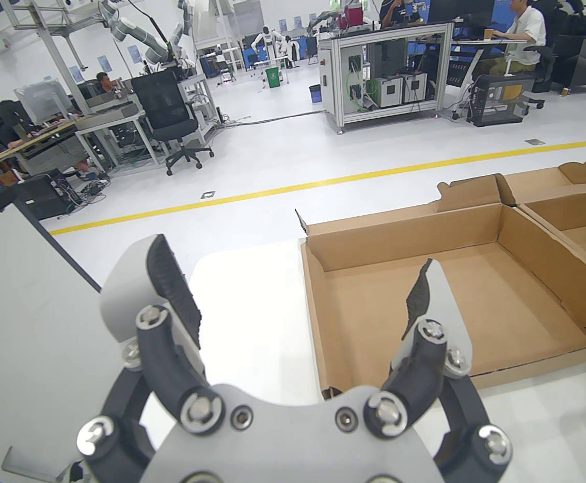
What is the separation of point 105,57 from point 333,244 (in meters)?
5.200

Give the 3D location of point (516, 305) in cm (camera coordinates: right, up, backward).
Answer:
(28.6, -8.1, -29.9)

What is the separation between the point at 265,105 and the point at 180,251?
3638 millimetres

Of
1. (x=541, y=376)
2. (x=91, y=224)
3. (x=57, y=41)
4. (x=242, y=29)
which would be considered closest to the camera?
(x=541, y=376)

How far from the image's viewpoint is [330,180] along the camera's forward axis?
2.081 metres

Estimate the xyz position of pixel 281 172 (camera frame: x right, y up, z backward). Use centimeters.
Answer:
(-10.7, 65.3, -235.5)

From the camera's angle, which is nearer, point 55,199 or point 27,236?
point 27,236

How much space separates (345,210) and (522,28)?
2728 millimetres

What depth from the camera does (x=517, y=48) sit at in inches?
91.56

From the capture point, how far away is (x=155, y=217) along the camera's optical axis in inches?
83.68

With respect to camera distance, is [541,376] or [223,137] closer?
[541,376]

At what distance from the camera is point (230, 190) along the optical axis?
2.267 meters

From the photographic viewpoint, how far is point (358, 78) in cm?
265.8

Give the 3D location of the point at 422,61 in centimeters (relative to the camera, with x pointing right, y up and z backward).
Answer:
(153.5, 215.0, -284.5)

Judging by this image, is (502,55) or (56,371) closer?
(56,371)

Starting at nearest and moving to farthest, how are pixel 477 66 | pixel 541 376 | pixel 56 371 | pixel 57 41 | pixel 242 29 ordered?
pixel 541 376, pixel 56 371, pixel 477 66, pixel 57 41, pixel 242 29

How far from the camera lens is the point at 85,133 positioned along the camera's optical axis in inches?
118.37

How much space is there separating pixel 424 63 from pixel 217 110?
2.947m

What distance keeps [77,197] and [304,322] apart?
348.5cm

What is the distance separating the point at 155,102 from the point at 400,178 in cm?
270.4

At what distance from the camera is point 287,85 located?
5077 mm

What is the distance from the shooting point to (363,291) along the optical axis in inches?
14.32

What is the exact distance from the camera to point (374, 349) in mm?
293
